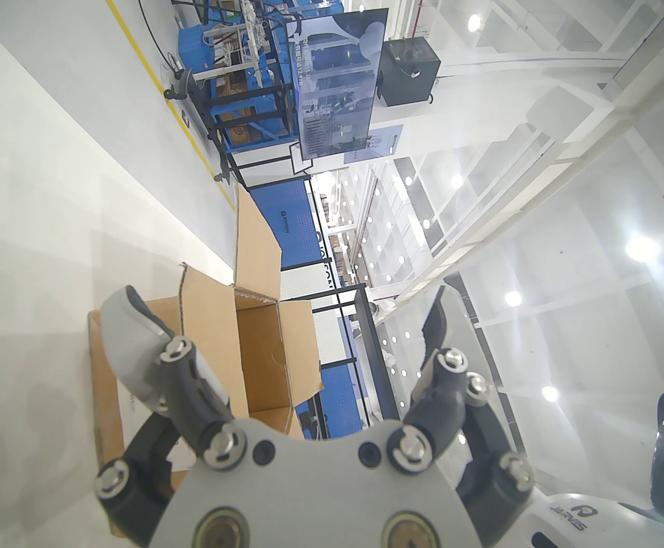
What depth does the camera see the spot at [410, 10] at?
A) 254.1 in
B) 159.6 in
B

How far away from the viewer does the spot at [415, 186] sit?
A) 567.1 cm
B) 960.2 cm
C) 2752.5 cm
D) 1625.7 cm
A

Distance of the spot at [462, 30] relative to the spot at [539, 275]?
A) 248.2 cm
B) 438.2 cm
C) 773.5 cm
B

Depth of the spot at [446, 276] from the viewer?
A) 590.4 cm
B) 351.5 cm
A

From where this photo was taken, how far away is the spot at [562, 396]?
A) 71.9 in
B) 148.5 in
B

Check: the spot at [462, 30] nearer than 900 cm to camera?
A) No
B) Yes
B

